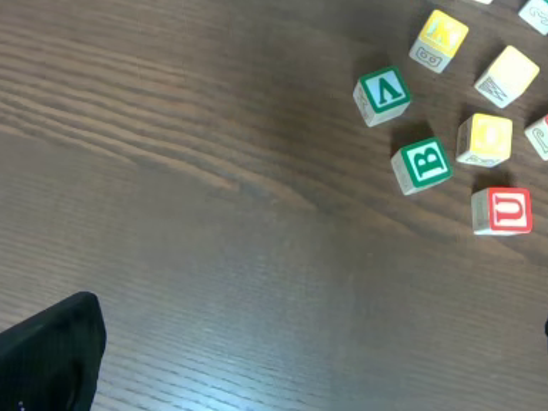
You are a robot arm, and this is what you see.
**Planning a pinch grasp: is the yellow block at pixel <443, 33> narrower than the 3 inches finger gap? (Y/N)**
Y

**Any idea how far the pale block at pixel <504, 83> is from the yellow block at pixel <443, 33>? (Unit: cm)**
5.9 centimetres

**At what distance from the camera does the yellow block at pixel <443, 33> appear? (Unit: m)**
0.347 metres

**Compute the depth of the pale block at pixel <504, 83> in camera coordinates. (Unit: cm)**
34.2 centimetres

